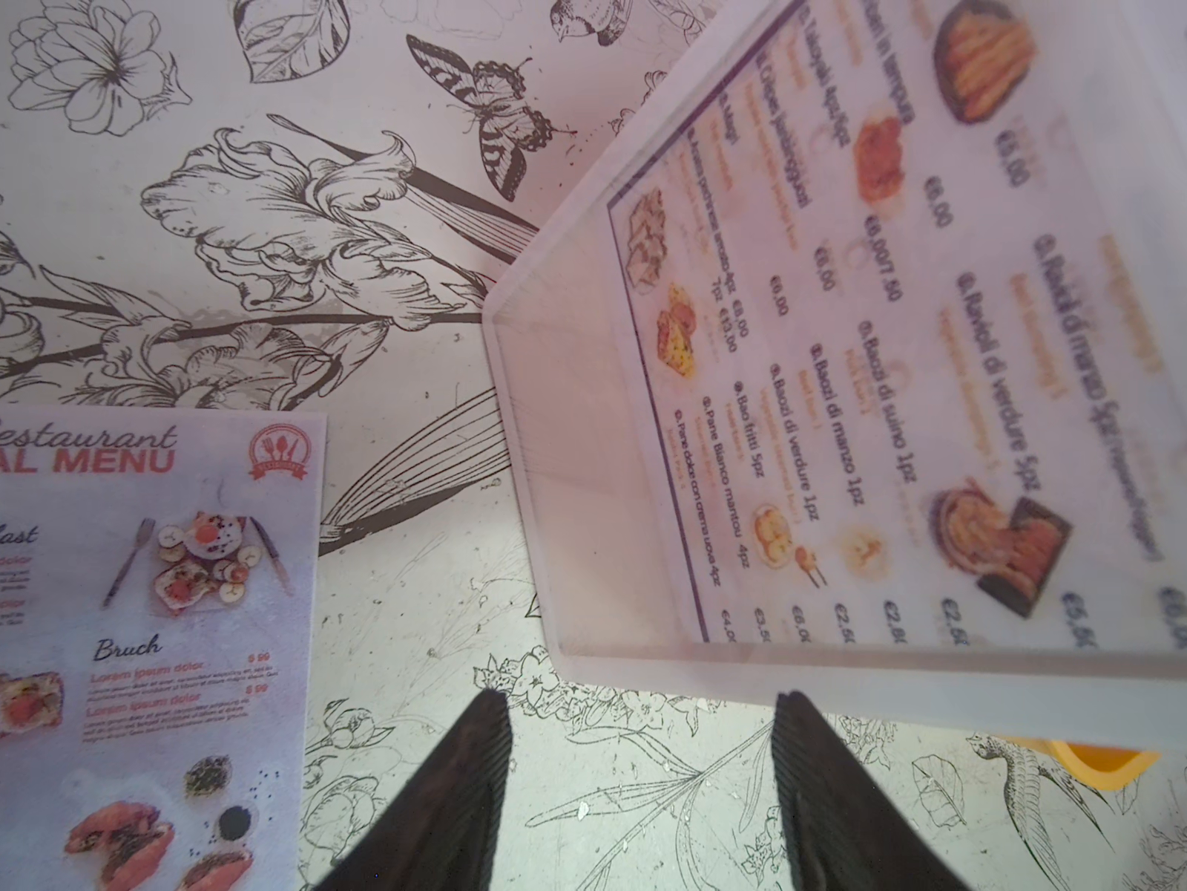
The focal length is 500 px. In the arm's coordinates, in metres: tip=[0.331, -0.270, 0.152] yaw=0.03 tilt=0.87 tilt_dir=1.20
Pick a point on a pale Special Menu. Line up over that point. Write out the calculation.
Pale Special Menu: at (919, 443)
Going straight down, the gripper lands at: (508, 659)
Error right in the picture ≈ 0.047 m
Error up in the picture ≈ 0.049 m
Picture right, in the arm's axes = (cos(yaw), sin(yaw)) = (cos(0.03), sin(0.03)) = (1.000, 0.030)
Picture up, in the arm's axes = (-sin(yaw), cos(yaw)) = (-0.030, 1.000)
Move = error right × picture right + error up × picture up = 0.047 × (1.000, 0.030) + 0.049 × (-0.030, 1.000) = (0.046, 0.050) m
Goal = tip + move = (0.331, -0.270) + (0.046, 0.050) = (0.377, -0.220) m
Distance to move = √(0.046² + 0.050²) = 0.068 m
Lined up before moving (within 0.02 m)? 0.068 ≥ 0.02, so no
